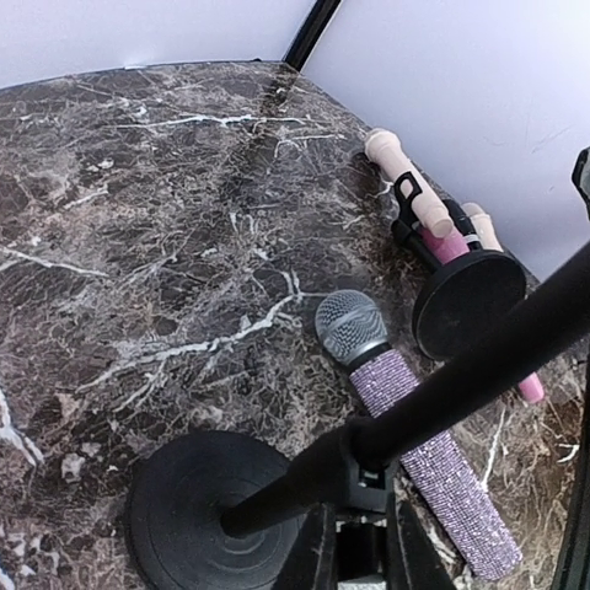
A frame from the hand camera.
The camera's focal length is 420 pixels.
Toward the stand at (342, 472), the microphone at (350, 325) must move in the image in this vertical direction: down.
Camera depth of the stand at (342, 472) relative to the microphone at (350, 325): closer.
